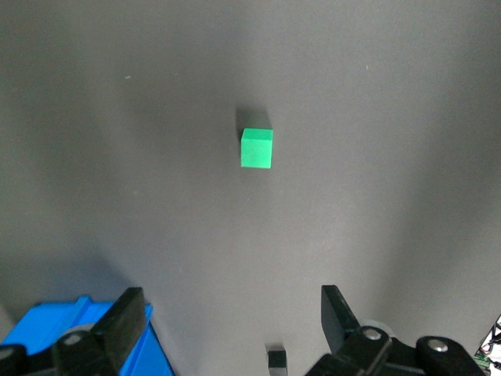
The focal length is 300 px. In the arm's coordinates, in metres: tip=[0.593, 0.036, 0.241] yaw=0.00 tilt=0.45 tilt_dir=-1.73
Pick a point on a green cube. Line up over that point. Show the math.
Green cube: pixel (256, 145)
Where the gripper would land: (256, 150)
Offset right in the picture ≈ 0.000 m
Offset up in the picture ≈ 0.006 m
Picture right, in the arm's axes = (cos(yaw), sin(yaw)) = (cos(0.00), sin(0.00)) = (1.000, 0.000)
Picture up, in the arm's axes = (-sin(yaw), cos(yaw)) = (0.000, 1.000)
Move = offset right × picture right + offset up × picture up = 0.000 × (1.000, 0.000) + 0.006 × (0.000, 1.000) = (0.000, 0.006) m
Goal = tip + move = (0.593, 0.036) + (0.000, 0.006) = (0.593, 0.042) m
Length of the move = √(0.000² + 0.006²) = 0.006 m
Lined up before the move (within 0.02 m)? 0.006 < 0.02, so yes
